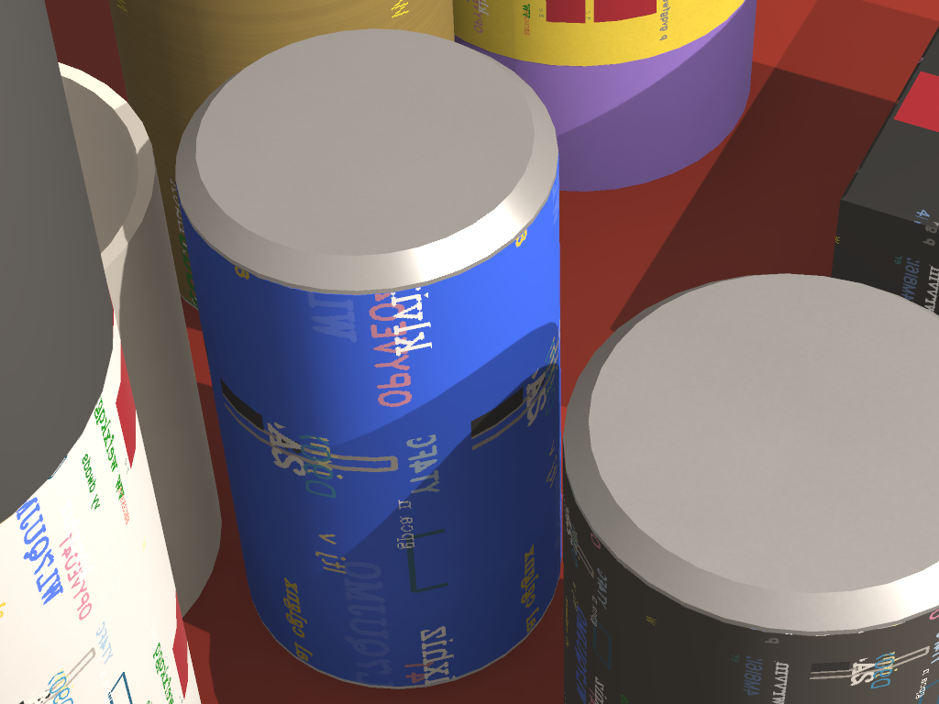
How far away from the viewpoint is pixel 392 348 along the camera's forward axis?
14.49 inches

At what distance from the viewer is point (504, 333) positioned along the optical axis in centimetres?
37.9

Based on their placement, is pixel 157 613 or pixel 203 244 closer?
pixel 157 613

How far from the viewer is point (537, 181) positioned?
0.371 meters

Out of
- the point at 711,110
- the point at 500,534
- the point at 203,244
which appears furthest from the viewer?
the point at 711,110

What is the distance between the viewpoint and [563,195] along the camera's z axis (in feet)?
1.781

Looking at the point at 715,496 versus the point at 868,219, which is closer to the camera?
the point at 715,496

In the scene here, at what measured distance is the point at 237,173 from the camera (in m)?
0.372

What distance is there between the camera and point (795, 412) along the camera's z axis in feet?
1.139

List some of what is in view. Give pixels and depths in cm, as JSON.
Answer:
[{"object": "can", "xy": [383, 347], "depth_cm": 36.8}]

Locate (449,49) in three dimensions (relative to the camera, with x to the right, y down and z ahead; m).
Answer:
(-0.004, -0.054, 0.392)

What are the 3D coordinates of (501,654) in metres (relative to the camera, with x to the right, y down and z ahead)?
(0.006, 0.061, 0.444)

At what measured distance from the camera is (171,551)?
44.5cm

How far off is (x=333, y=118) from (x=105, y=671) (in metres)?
0.111

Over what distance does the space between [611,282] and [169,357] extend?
139mm

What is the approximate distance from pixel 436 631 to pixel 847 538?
0.393ft

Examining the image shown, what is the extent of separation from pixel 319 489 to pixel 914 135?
13.9 centimetres

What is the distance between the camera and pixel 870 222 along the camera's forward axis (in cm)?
42.6
